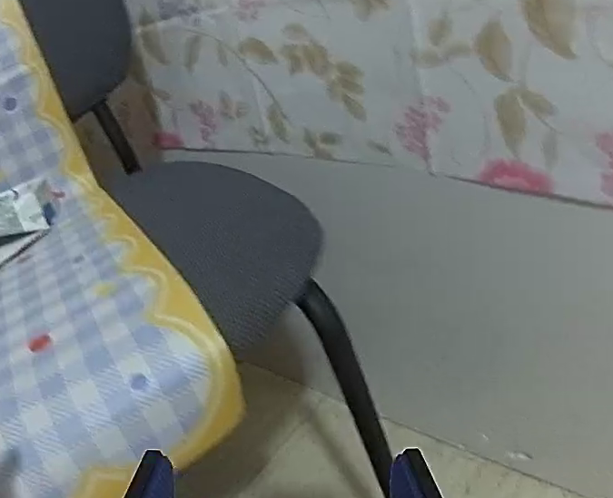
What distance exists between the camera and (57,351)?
0.303 meters

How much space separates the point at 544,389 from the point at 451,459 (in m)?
0.206

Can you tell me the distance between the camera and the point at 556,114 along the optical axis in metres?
0.429

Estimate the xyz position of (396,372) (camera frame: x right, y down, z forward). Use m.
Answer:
(0.123, 0.165, 0.737)

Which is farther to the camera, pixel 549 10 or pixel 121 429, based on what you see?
pixel 549 10

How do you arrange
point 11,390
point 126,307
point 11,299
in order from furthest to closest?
point 11,299
point 126,307
point 11,390

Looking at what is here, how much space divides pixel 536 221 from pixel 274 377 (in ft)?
1.855

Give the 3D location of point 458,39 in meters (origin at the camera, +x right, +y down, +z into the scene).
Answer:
(0.131, -0.184, 0.450)

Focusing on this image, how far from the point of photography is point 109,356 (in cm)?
29.1

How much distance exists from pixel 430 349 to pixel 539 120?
0.332m

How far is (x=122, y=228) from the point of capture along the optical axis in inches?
17.24

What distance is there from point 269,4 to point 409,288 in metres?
0.353

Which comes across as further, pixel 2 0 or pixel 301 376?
pixel 301 376

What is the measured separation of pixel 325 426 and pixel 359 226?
1.130ft

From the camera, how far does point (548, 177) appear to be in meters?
0.462

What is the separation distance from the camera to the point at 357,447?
2.539 ft

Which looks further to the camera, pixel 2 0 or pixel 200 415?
pixel 2 0

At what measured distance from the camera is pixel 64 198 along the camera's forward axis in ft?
1.902

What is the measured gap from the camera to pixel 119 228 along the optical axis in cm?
43.9

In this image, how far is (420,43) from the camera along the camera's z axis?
47.4 cm

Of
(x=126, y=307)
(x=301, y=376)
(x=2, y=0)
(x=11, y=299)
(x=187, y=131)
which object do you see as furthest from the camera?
(x=301, y=376)

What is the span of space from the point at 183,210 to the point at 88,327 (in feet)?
0.458

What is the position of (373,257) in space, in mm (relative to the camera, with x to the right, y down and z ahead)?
(79, 9, 655)
